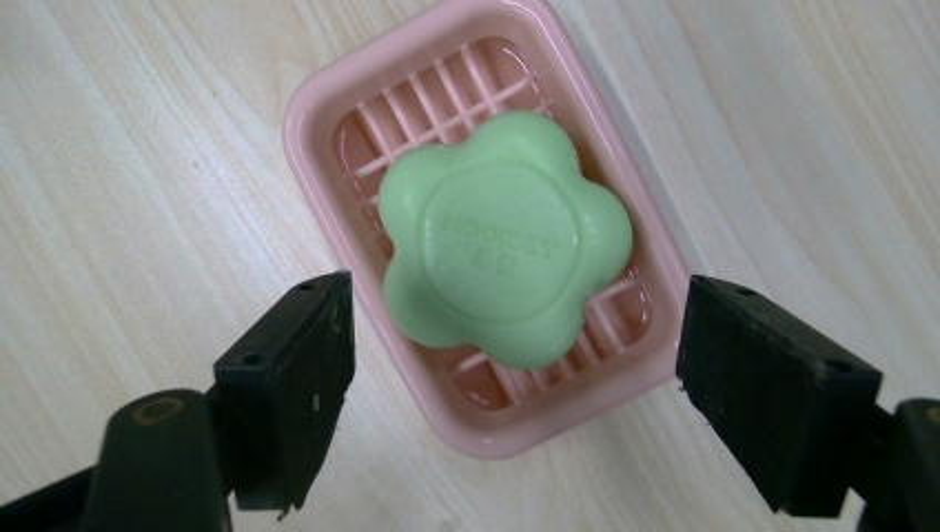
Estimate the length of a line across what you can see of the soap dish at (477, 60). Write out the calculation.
Real size ~ 12.1 cm
Opposite edges: (391, 31), (593, 413)
Apparent size = sqrt((593 - 391)**2 + (413 - 31)**2) = 432 px
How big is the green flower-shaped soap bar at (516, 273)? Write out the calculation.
Real size ~ 6.0 cm
Opposite edges: (419, 149), (571, 342)
Apparent size = sqrt((571 - 419)**2 + (342 - 149)**2) = 246 px
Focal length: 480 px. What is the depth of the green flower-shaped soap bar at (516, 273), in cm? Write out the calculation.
Depth = focal length * real size / apparent size = 480 * 6.0 / 246 = 11.7 cm
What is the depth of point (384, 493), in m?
0.173
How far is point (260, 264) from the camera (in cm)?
17.1
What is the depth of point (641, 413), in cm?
16.6
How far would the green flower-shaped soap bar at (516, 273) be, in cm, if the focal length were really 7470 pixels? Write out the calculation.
Depth = focal length * real size / apparent size = 7470 * 6.0 / 246 = 182.2 cm
